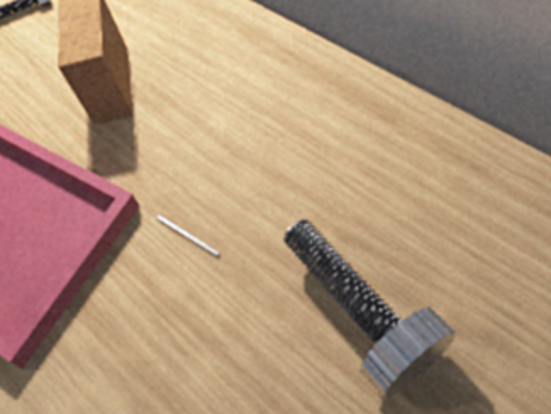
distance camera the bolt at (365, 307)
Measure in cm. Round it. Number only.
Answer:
35
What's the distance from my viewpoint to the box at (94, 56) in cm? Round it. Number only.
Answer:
41
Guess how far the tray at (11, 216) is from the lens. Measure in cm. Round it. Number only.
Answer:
43
